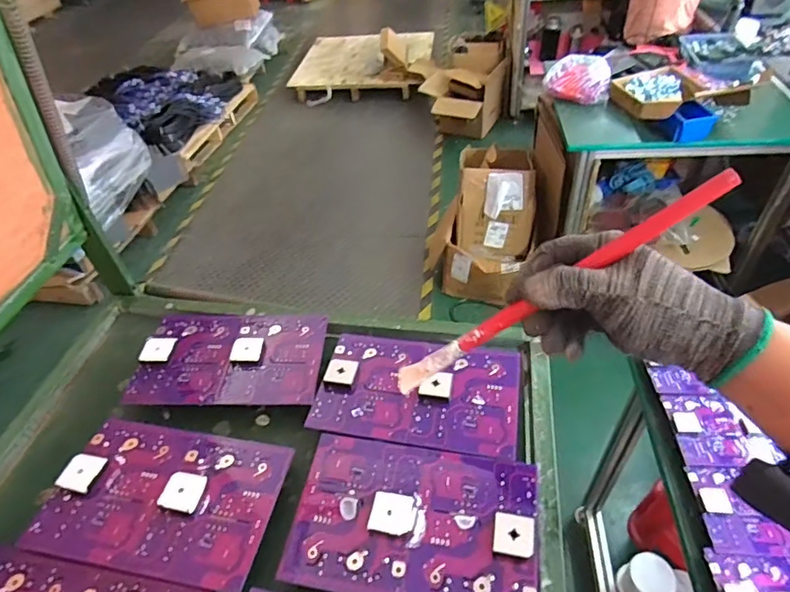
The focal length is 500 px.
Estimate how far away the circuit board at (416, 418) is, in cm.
51.2
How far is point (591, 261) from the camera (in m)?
0.365
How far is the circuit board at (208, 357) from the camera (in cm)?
55.2
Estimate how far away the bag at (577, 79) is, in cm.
161.7
